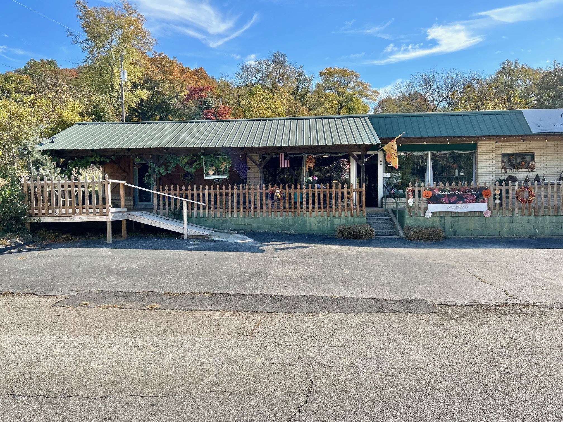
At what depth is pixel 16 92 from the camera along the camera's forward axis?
1179 inches

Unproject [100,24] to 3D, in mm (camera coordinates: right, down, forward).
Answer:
(-16713, -17203, 33656)

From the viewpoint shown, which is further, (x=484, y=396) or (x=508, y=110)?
(x=508, y=110)

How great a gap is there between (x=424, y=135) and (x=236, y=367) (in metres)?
14.0

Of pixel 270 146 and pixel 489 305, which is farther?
pixel 270 146

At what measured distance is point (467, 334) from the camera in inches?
179

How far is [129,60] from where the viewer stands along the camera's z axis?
116 ft

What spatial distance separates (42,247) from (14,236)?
3.94ft

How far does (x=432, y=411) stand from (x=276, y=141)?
11437 millimetres

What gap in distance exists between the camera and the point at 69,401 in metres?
3.08

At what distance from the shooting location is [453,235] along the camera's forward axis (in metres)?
12.2

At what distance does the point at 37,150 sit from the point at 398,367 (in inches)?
559

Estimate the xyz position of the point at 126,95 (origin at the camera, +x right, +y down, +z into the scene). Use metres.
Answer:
(-14.88, -11.08, 34.94)

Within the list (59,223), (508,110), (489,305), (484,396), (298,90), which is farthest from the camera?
(298,90)

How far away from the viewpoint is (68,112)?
24.7m

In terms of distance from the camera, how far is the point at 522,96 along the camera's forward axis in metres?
35.8

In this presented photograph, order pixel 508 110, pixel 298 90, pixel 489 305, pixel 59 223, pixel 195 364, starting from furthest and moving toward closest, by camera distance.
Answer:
pixel 298 90 → pixel 508 110 → pixel 59 223 → pixel 489 305 → pixel 195 364

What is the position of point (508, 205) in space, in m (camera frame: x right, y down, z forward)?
(7.59, -0.17, 12.19)

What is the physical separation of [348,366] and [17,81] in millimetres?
40978

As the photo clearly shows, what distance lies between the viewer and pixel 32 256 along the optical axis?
29.0 ft

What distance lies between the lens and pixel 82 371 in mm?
3617

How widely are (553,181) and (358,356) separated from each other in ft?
51.6

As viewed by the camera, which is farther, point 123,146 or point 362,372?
point 123,146
